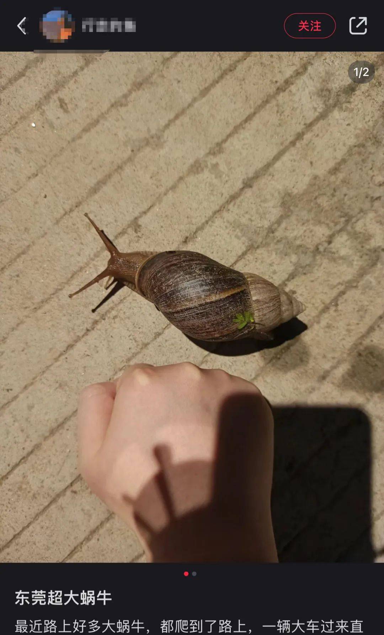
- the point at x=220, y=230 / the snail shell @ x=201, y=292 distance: 5.0 cm.
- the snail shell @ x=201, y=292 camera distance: 24.0 cm.
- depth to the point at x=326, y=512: 26.2 cm.
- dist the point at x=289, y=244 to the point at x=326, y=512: 14.0 cm.
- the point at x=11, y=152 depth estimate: 27.5 cm.
